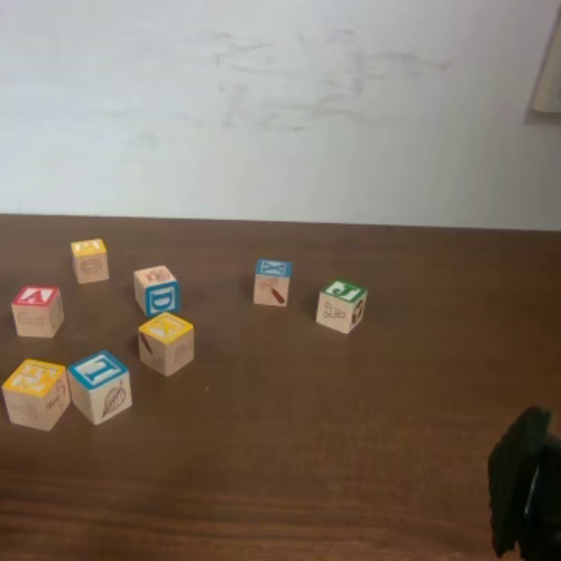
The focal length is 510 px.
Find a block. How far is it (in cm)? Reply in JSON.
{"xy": [98, 374], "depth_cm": 33.1}
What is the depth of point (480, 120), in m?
0.575
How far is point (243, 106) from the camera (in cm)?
57.3
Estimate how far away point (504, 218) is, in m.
0.633
